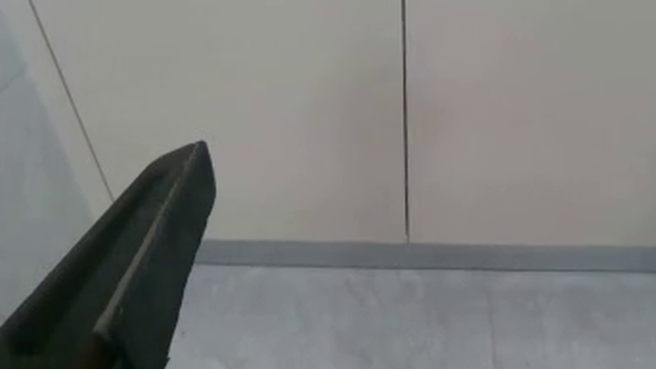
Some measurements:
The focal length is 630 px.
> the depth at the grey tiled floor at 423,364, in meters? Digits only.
0.876
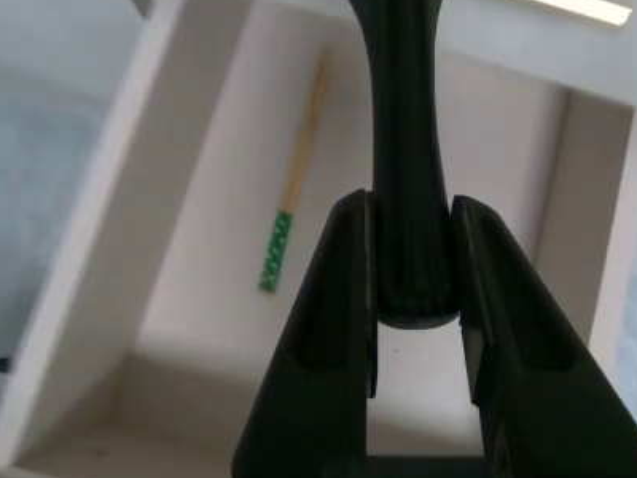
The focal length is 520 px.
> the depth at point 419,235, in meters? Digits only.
0.120
